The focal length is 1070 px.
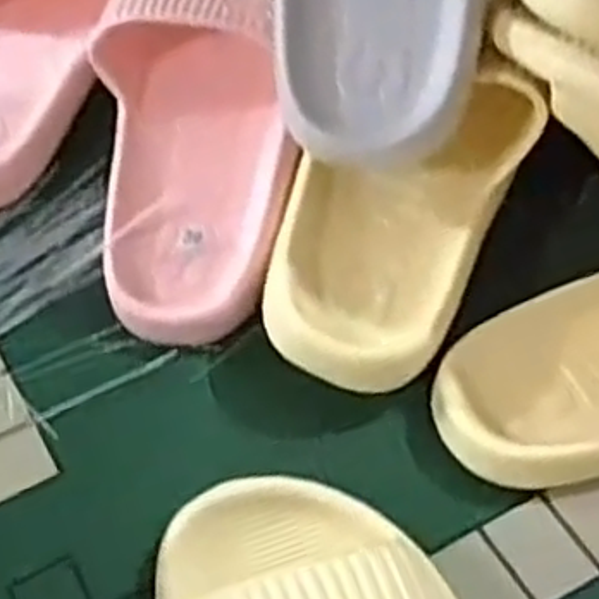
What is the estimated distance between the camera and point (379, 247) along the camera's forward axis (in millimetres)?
497

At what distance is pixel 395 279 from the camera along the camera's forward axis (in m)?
0.488

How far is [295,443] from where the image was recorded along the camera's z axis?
0.474m

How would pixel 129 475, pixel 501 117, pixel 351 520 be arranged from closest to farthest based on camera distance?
pixel 351 520 → pixel 129 475 → pixel 501 117

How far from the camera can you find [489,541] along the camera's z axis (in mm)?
451

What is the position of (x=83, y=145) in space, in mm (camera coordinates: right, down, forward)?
(-116, -83, 563)

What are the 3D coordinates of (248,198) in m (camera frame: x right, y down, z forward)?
(-0.025, -0.049, 0.513)

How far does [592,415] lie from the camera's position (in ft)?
1.527

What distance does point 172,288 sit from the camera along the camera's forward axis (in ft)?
1.628

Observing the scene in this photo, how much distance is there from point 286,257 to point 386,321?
0.172 feet

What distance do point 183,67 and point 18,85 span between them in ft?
0.349

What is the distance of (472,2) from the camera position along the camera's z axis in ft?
1.589

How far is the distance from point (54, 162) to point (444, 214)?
209 millimetres

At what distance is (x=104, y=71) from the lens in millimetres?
527

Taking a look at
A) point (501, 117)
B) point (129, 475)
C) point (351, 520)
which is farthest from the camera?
point (501, 117)

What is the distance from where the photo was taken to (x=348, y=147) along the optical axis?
1.568 ft

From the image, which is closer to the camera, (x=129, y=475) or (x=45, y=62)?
(x=129, y=475)

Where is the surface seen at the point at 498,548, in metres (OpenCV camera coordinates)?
(0.081, 0.102, 0.450)

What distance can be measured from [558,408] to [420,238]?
3.84 inches

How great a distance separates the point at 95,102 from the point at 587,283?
0.269 m

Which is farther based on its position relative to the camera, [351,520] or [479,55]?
[479,55]

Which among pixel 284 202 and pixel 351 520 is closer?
pixel 351 520
